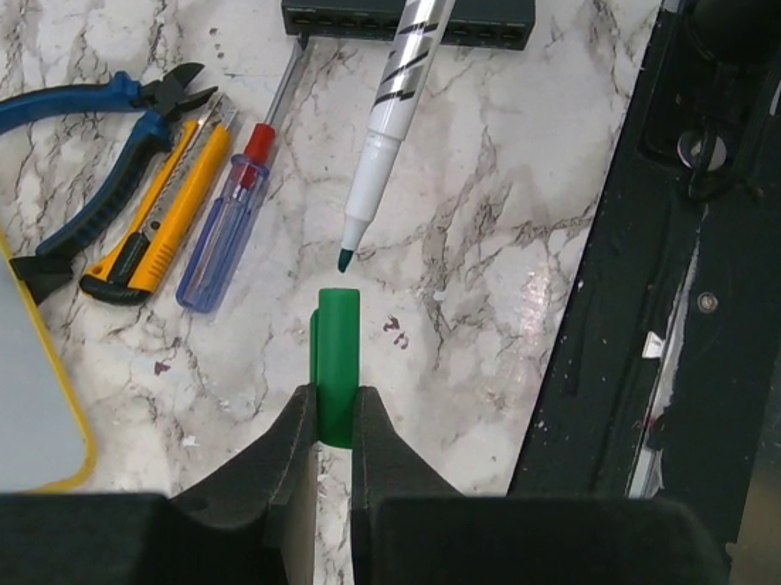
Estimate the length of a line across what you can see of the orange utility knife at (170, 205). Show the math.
True span ≈ 14.1 cm
Opposite edges: (106, 303), (235, 108)
Apparent span = √((235 − 106)² + (303 − 108)²) = 234 px
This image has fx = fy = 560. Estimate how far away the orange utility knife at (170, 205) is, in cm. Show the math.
Distance from the camera = focal length × true span ÷ apparent span = 560 × 14.1 ÷ 234 = 33.7 cm
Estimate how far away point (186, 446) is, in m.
0.311
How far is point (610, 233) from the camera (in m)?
0.340
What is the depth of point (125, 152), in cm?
32.6
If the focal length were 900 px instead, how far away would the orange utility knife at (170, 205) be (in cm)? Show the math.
Distance from the camera = focal length × true span ÷ apparent span = 900 × 14.1 ÷ 234 = 54.2 cm
